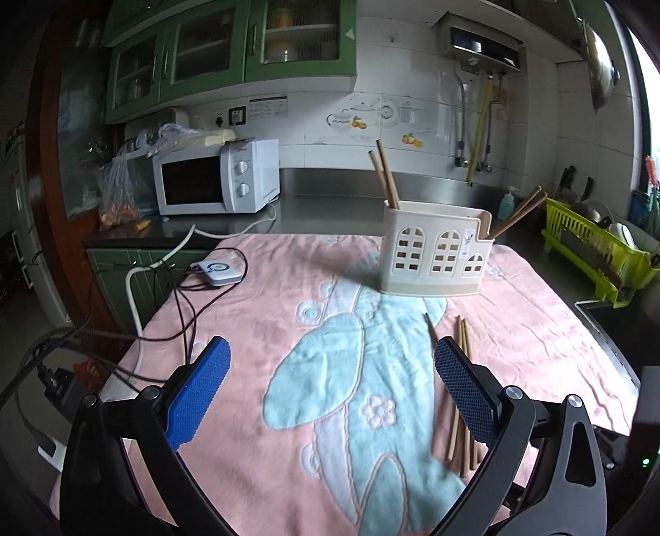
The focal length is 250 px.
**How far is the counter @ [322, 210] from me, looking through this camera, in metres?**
0.882 m

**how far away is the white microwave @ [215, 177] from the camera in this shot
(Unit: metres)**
0.755 m

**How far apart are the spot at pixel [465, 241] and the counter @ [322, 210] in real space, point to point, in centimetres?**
59.5 cm

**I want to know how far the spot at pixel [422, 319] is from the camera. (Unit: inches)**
14.1 in

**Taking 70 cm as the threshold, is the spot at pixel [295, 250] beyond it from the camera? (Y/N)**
N

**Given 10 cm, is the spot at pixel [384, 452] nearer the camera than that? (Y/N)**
N

